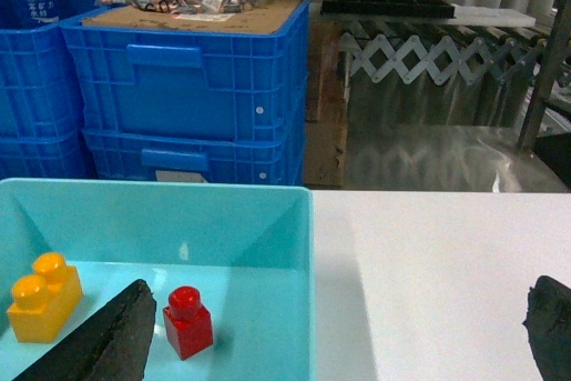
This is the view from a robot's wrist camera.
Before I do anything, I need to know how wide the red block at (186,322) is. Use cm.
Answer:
3.9 centimetres
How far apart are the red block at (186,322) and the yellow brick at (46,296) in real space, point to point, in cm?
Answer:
12.5 centimetres
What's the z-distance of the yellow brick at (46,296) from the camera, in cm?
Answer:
38.0 centimetres
